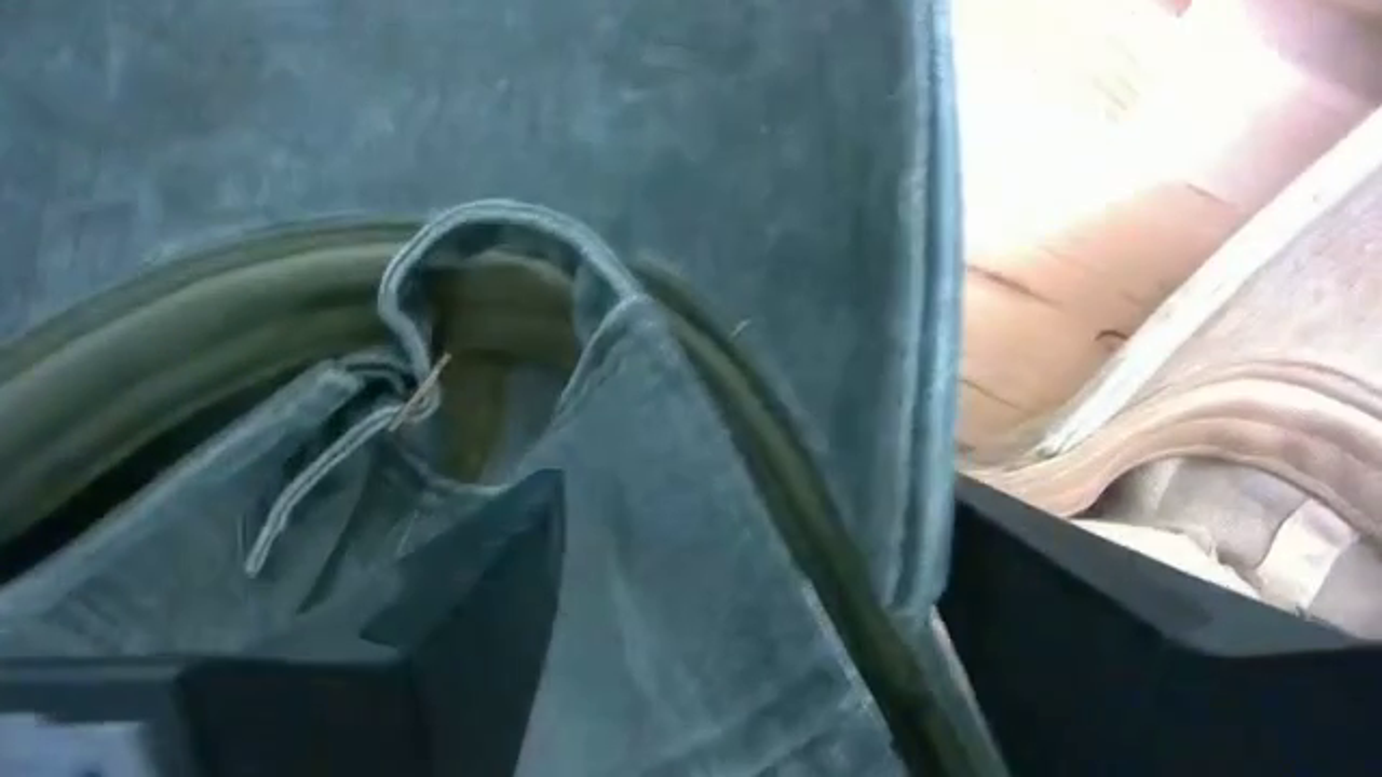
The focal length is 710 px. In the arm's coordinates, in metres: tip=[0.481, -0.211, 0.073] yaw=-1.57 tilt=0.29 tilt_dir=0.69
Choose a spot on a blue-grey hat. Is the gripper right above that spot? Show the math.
Blue-grey hat: pixel (670, 519)
Going straight down, the gripper lands at: (754, 506)
Offset right in the image ~ -0.013 m
Offset up in the image ~ -0.003 m
Image right, in the arm's axes = (cos(yaw), sin(yaw)) = (cos(-1.57), sin(-1.57)) = (0.001, -1.000)
Image up, in the arm's axes = (-sin(yaw), cos(yaw)) = (1.000, 0.001)
Move = offset right * image right + offset up * image up = -0.013 * (0.001, -1.000) + (-0.003) * (1.000, 0.001) = (-0.003, 0.013) m
Goal = tip + move = (0.481, -0.211) + (-0.003, 0.013) = (0.478, -0.198) m
Distance to move = sqrt((-0.003)**2 + 0.013**2) = 0.013 m
Lined up (within 0.02 m)? 0.013 < 0.02, so yes
